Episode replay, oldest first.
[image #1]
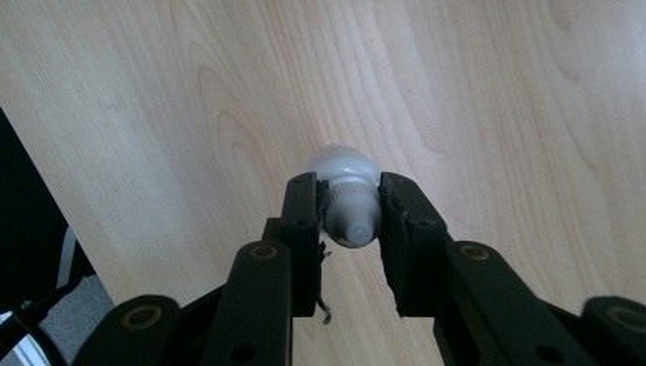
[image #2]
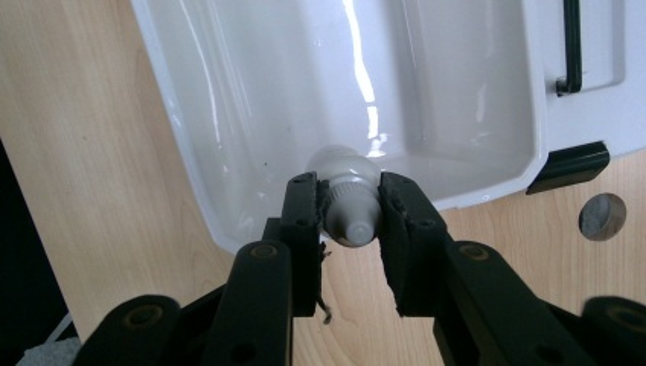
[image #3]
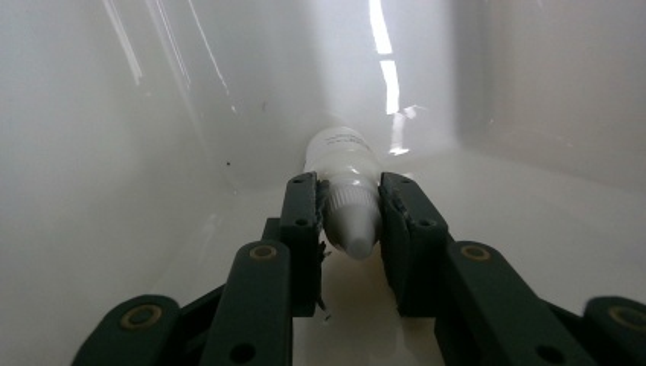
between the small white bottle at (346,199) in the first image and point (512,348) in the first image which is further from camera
The small white bottle at (346,199) in the first image.
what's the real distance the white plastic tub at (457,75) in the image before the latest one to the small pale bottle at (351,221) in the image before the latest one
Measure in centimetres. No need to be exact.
19 centimeters.
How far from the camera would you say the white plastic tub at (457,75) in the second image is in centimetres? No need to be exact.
23 centimeters.
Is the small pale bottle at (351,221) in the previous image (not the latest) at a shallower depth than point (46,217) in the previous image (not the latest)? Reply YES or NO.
YES.
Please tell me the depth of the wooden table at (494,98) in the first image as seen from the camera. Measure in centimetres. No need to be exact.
21 centimeters.
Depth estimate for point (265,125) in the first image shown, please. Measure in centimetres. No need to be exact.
21 centimeters.
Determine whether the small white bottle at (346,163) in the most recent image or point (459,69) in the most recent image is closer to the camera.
The small white bottle at (346,163) in the most recent image.
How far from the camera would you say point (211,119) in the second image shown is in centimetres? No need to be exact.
27 centimeters.
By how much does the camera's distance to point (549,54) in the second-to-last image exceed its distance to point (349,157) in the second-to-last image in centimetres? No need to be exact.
14 centimeters.
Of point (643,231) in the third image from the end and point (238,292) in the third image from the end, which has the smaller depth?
Point (238,292) in the third image from the end.
